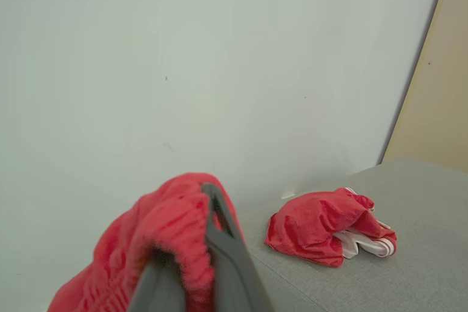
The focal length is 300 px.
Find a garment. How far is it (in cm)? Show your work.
Position in the image: (321, 215)
Endpoints: (265, 239), (378, 221)
Apparent span = √((378 - 265)² + (239 - 221)²) = 114 px
Physical span ≈ 19.1 cm
Distance from the camera = focal length × physical span / apparent span = 300 × 19.1 / 114 = 50.3 cm
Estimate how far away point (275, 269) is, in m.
0.523
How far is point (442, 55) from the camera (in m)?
1.208
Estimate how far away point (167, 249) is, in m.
0.075
